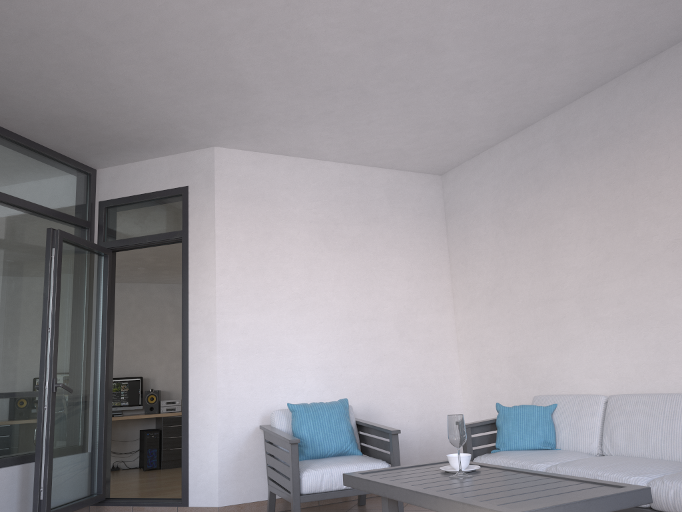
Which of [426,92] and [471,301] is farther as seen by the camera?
[471,301]

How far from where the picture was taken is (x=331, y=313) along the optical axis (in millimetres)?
5041

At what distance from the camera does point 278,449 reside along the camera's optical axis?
4071mm

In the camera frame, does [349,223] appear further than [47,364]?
Yes

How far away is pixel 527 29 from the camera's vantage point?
11.4ft

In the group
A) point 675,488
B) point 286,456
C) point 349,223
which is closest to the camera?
point 675,488

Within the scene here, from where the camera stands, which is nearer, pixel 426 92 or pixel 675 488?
pixel 675 488

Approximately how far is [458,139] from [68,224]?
3339 mm

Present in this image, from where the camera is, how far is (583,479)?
2.52 metres

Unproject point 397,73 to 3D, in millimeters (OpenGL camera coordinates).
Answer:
(374, 1202, -3883)

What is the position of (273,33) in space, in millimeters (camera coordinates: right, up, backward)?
(-385, 1270, -3367)

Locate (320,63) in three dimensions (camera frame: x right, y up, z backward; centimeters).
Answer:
(-13, 121, -371)

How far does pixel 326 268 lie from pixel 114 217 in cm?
189

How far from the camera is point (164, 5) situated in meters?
3.08

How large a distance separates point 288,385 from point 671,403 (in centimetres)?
269

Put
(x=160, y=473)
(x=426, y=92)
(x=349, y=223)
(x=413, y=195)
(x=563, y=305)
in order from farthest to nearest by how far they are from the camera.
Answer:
(x=160, y=473) → (x=413, y=195) → (x=349, y=223) → (x=563, y=305) → (x=426, y=92)

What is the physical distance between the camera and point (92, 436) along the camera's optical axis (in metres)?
4.60

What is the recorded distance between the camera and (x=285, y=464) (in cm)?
393

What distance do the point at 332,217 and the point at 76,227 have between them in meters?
2.17

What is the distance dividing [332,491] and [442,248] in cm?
267

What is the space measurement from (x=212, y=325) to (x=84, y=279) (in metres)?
1.10

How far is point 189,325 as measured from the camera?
4658mm

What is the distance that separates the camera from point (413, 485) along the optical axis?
8.69ft
